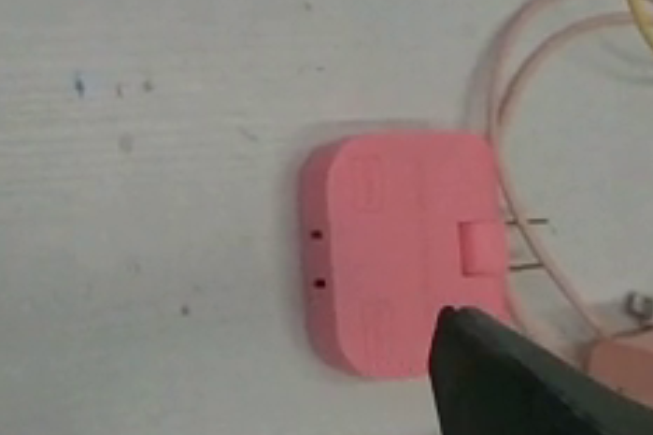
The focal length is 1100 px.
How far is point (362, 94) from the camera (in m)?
0.307
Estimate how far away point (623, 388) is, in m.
0.301
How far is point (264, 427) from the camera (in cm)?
28.6
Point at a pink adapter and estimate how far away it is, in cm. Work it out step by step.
Location: (402, 220)
Endpoints: (399, 130), (412, 376)
Apparent size = √((412 − 399)² + (376 − 130)²) = 246 px
Physical size ≈ 6.4 cm
Distance from the camera = focal length × physical size ÷ apparent size = 1100 × 6.4 ÷ 246 = 28.6 cm
